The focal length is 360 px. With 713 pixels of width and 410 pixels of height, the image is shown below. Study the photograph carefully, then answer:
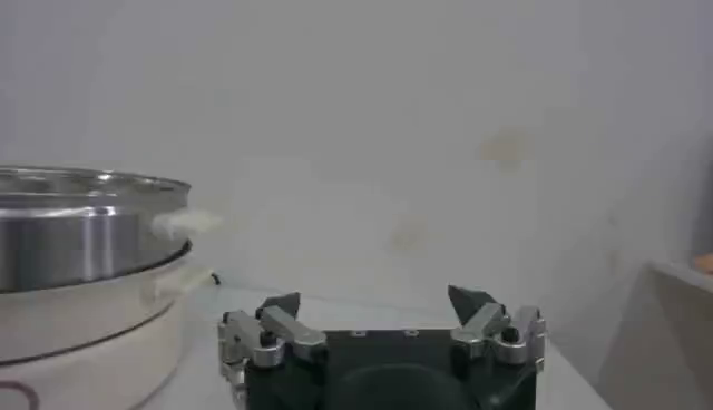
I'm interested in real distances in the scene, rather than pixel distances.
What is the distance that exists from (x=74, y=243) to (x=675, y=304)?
901 millimetres

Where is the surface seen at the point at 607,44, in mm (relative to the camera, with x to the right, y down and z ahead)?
(418, -279, 602)

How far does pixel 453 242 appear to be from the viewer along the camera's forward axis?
67.0 cm

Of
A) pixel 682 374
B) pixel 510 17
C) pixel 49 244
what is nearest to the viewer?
pixel 49 244

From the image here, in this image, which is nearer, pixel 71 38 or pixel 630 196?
pixel 630 196

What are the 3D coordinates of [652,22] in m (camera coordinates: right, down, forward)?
(0.484, -0.309, 0.593)

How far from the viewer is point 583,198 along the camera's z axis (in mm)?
642

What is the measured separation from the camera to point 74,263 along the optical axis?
28.8cm

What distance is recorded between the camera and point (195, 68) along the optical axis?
0.684 metres

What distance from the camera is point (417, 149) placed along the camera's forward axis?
0.652 metres

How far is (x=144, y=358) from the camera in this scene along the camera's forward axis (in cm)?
35.8

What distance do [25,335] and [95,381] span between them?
71 mm

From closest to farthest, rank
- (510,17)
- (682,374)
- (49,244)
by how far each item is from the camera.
(49,244) → (510,17) → (682,374)

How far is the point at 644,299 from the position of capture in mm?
661

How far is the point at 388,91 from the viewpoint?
2.106ft

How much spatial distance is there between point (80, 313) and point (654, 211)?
32.82 inches

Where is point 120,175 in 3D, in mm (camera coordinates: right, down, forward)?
(-337, -49, 509)

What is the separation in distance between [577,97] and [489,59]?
16.5 cm

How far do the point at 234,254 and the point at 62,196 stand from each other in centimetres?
44.1

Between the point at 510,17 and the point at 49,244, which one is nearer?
the point at 49,244

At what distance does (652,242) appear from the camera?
0.646m

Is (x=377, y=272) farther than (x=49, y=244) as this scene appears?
Yes

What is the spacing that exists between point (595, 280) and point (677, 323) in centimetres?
17.3
